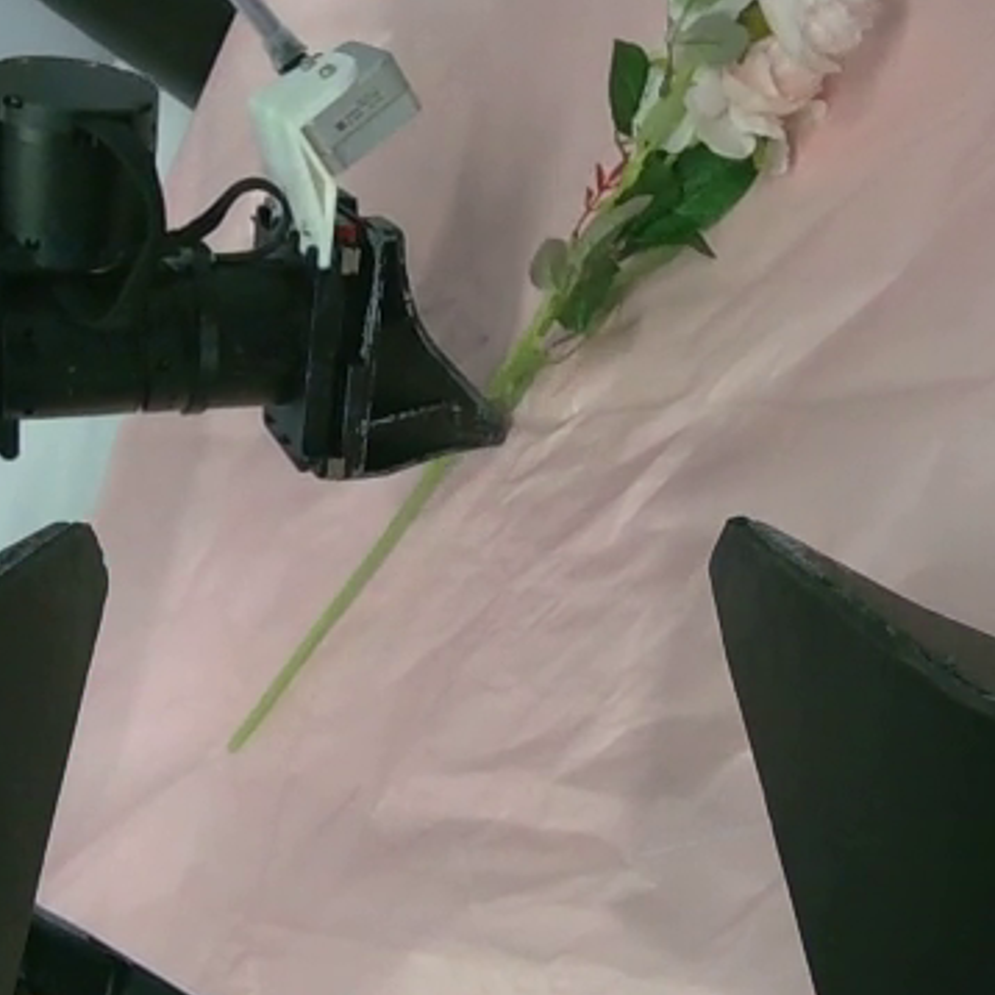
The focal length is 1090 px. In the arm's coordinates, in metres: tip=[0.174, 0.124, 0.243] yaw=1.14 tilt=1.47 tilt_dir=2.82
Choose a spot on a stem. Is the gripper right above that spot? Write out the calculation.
Stem: pixel (346, 587)
Where the gripper would land: (991, 787)
Gap right in the picture ≈ -0.253 m
Gap up in the picture ≈ 0.127 m
Picture right, in the arm's axes = (cos(yaw), sin(yaw)) = (cos(1.14), sin(1.14)) = (0.418, 0.909)
Picture up, in the arm's axes = (-sin(yaw), cos(yaw)) = (-0.909, 0.418)
Move = gap right * picture right + gap up * picture up = -0.253 * (0.418, 0.909) + 0.127 * (-0.909, 0.418) = (-0.221, -0.177) m
Target = tip + move = (0.174, 0.124) + (-0.221, -0.177) = (-0.047, -0.053) m
Length of the move = sqrt((-0.221)^2 + (-0.177)^2) = 0.283 m
Lined up (within 0.02 m)? 0.283 >= 0.02, so no
